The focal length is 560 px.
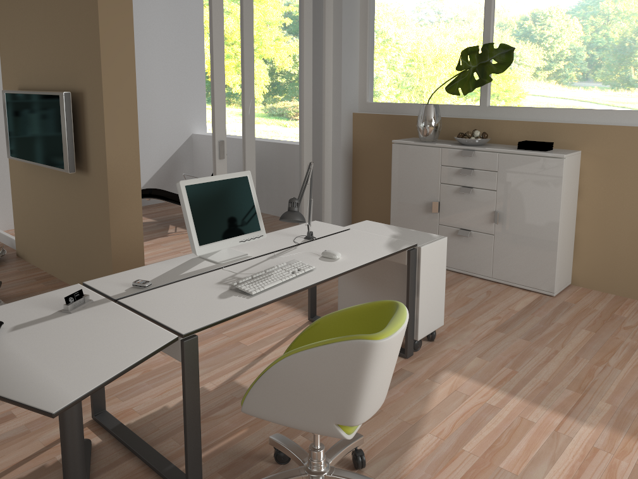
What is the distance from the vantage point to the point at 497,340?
3.64 meters

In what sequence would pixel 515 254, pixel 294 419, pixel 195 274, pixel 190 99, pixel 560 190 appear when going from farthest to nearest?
pixel 190 99 → pixel 515 254 → pixel 560 190 → pixel 195 274 → pixel 294 419

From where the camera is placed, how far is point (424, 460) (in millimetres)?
2542

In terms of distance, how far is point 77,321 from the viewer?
2.21 metres

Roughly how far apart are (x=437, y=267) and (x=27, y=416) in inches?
91.4

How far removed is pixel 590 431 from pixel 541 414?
0.73ft

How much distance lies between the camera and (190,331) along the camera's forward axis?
213 centimetres

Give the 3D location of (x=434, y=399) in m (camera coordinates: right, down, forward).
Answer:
(0.60, 0.82, 3.00)

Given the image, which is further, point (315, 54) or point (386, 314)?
point (315, 54)

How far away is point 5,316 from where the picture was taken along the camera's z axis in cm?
226

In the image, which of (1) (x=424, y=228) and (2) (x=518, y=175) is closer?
(2) (x=518, y=175)

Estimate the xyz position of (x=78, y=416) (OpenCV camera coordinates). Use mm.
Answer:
(-876, 635, 2117)

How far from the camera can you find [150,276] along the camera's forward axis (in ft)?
8.84

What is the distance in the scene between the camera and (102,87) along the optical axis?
3.65 m

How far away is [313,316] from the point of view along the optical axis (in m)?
3.91

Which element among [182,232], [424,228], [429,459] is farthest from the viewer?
[182,232]

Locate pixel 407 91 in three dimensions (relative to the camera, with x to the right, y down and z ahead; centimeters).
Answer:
(87, -145, 534)

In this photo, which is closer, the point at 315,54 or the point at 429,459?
the point at 429,459

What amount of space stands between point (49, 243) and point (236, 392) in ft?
8.41

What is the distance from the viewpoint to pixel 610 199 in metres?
4.25

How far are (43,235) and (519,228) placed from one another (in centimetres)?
392

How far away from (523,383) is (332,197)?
10.3 ft

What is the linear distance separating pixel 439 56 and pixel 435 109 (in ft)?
2.06
